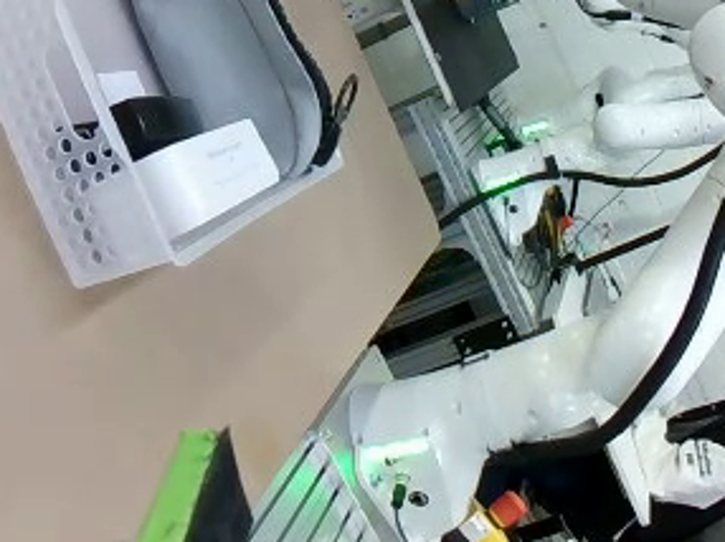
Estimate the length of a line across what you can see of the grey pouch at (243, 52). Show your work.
Physical size ≈ 8.9 cm
Edge pixels: (188, 97), (285, 20)
Size in pixels = sqrt((285 - 188)^2 + (97 - 20)^2) = 124 px
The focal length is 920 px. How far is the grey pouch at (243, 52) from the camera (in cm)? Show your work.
Depth = focal length * physical size / size in pixels = 920 * 8.9 / 124 = 66.0 cm
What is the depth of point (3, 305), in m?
0.423
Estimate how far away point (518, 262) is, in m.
2.376
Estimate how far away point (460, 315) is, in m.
2.390
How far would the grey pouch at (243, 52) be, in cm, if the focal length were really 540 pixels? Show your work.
Depth = focal length * physical size / size in pixels = 540 * 8.9 / 124 = 38.8 cm
